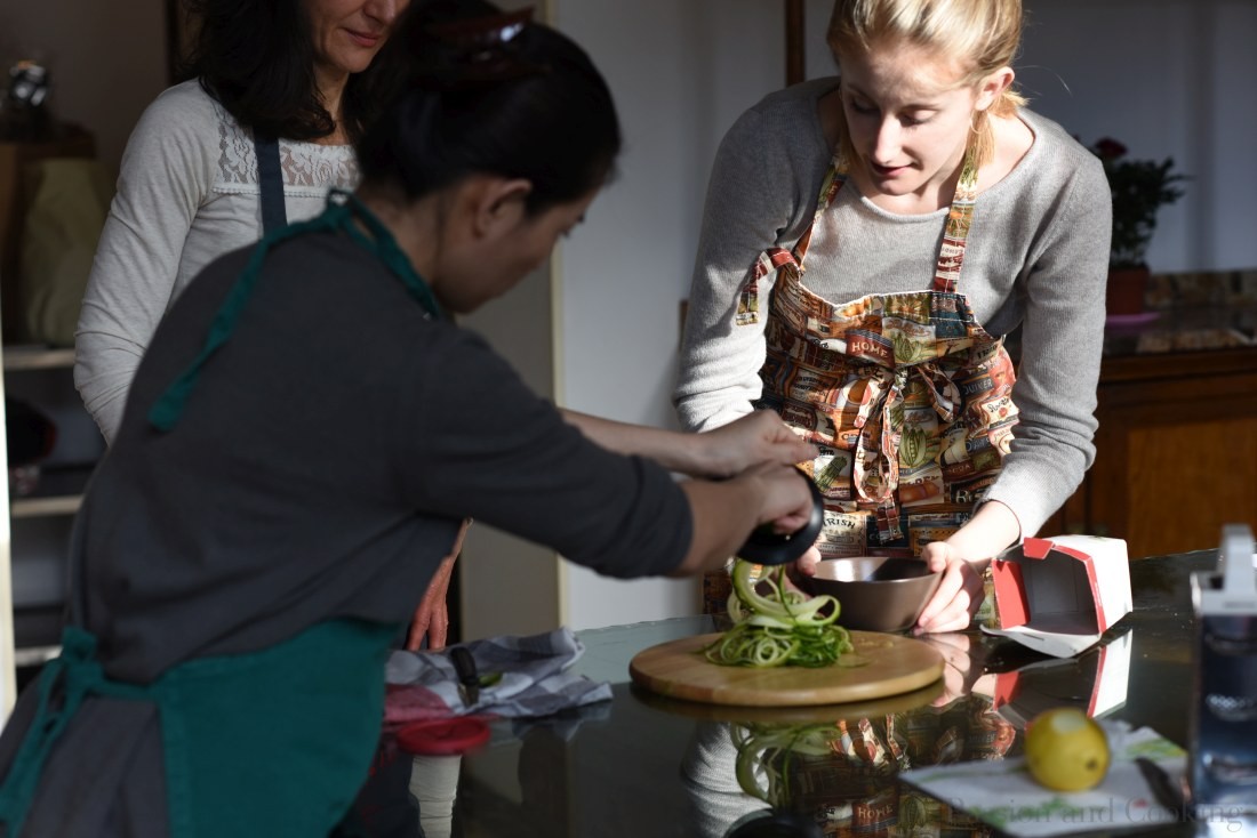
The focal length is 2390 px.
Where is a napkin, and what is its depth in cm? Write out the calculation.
Location: (503, 698)
Opposite edges: (387, 692), (608, 685)
Apparent span = √((608 − 387)² + (692 − 685)²) = 221 px
Real span ≈ 24.0 cm
Depth = focal length × real span / apparent span = 2390 × 24.0 / 221 = 259.5 cm
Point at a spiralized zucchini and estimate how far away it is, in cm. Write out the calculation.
Location: (778, 625)
Opposite edges: (729, 613), (854, 647)
Apparent span = √((854 − 729)² + (647 − 613)²) = 130 px
Real span ≈ 14.4 cm
Depth = focal length × real span / apparent span = 2390 × 14.4 / 130 = 264.7 cm
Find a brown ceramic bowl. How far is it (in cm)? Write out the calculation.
Location: (875, 590)
Opposite edges: (800, 583), (931, 596)
Apparent span = √((931 − 800)² + (596 − 583)²) = 132 px
Real span ≈ 15.4 cm
Depth = focal length × real span / apparent span = 2390 × 15.4 / 132 = 278.8 cm
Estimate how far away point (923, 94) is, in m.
2.862
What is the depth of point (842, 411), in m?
3.151
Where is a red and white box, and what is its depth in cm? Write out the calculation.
Location: (1061, 591)
Opposite edges: (983, 626), (1129, 570)
Apparent span = √((1129 − 983)² + (626 − 570)²) = 156 px
Real span ≈ 18.5 cm
Depth = focal length × real span / apparent span = 2390 × 18.5 / 156 = 283.4 cm
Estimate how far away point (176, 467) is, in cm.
217.0
